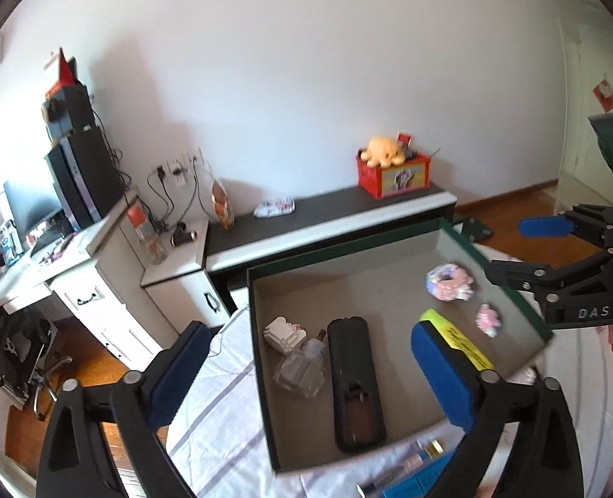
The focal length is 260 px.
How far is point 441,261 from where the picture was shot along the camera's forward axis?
13.29 inches

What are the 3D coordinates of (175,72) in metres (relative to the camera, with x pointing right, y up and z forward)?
(-0.576, 0.773, 0.806)

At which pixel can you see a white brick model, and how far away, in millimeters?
(283, 333), 258 millimeters

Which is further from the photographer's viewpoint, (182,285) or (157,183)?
(157,183)

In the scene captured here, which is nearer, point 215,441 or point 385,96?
point 215,441

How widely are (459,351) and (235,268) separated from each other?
102.3 cm

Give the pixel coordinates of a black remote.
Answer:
(356,384)

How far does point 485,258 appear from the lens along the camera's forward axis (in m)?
0.25

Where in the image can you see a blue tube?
(418,478)

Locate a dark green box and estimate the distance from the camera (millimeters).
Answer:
[343, 254], 328 millimeters

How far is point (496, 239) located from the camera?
55.11 inches

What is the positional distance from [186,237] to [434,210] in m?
1.13

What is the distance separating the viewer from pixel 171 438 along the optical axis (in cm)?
19.1

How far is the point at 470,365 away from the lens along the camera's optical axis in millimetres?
69

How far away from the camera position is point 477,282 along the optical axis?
0.28 meters

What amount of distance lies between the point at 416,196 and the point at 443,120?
59.2 centimetres

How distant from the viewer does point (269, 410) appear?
0.17 metres

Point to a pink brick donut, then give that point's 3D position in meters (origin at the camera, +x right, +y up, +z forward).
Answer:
(448, 282), at (0.172, -0.040, 0.273)

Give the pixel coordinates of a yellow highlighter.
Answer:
(459, 344)

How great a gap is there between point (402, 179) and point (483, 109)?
0.95 metres

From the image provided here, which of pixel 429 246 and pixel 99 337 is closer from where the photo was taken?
pixel 429 246

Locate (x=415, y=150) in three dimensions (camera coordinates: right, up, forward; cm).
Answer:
(62.8, 57.0, 130.1)

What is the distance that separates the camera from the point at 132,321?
78.9cm
